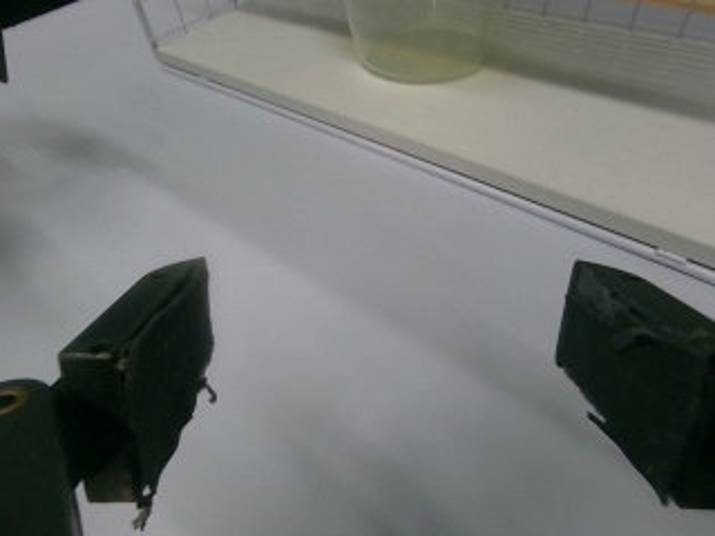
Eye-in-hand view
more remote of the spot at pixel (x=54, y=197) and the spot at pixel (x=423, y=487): The spot at pixel (x=54, y=197).
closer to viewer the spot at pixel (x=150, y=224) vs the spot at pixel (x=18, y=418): The spot at pixel (x=18, y=418).
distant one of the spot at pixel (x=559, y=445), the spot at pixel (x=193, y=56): The spot at pixel (x=193, y=56).
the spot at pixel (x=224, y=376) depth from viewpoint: 17.0 cm.
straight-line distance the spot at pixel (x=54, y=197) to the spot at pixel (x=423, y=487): 23.6 cm.
